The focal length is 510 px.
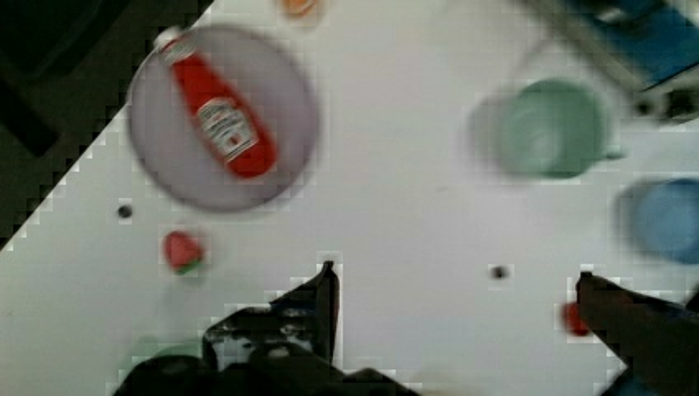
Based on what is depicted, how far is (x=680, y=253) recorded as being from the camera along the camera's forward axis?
0.67 metres

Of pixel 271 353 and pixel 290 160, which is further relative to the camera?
pixel 290 160

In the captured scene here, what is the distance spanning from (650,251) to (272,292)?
50.6 centimetres

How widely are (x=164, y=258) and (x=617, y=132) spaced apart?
24.12 inches

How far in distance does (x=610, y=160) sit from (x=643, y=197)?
2.65 inches

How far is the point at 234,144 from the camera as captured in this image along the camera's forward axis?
597mm

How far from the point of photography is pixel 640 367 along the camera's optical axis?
13.6 cm

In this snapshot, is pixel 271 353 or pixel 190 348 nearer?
pixel 271 353

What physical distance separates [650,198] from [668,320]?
0.64 metres

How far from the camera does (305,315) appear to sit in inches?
4.74

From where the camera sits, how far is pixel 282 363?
9.8 cm

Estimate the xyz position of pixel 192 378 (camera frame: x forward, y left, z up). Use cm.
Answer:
(9.3, 3.0, -3.4)

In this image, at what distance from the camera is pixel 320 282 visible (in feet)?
0.47

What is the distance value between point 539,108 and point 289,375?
0.64 meters

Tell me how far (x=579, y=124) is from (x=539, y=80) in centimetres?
7.7

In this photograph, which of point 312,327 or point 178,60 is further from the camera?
point 178,60

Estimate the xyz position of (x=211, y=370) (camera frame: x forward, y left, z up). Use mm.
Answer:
(99, 28, -35)

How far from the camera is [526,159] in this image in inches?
25.93

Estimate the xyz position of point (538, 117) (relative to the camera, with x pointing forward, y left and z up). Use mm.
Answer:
(660, -234, 97)

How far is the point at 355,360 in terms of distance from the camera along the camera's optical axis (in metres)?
0.67

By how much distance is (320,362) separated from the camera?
100 millimetres
